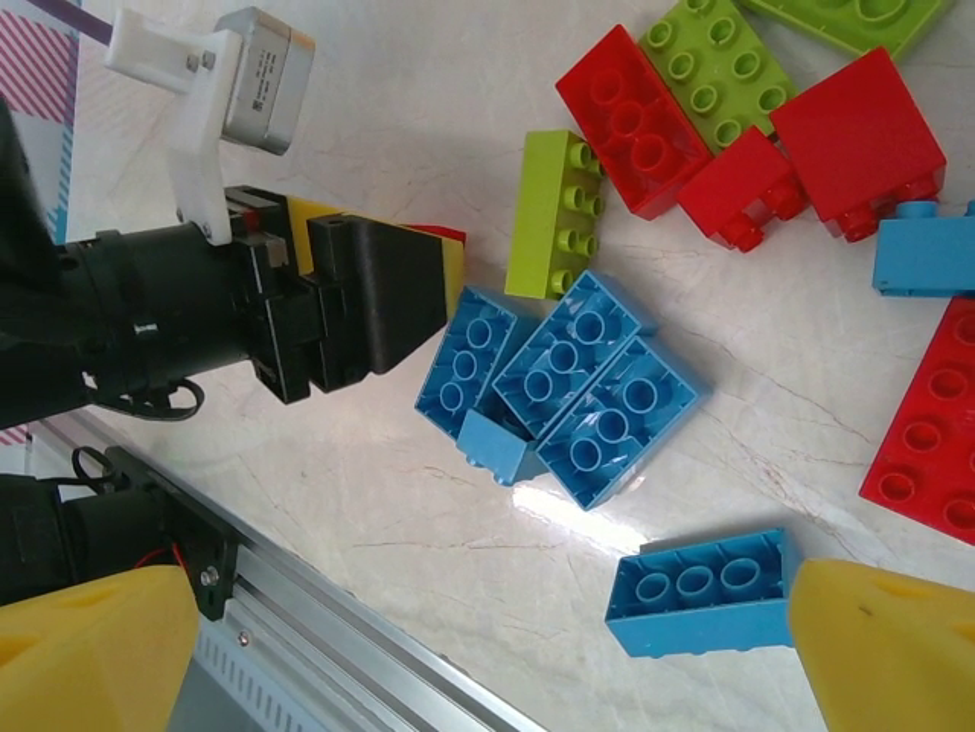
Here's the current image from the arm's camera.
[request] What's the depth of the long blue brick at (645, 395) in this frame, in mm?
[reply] 221 mm.
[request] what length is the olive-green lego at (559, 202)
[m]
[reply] 0.062 m.
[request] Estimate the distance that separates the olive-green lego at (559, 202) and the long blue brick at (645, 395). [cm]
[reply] 7.9 cm.
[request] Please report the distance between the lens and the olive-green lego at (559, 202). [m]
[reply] 0.226 m.
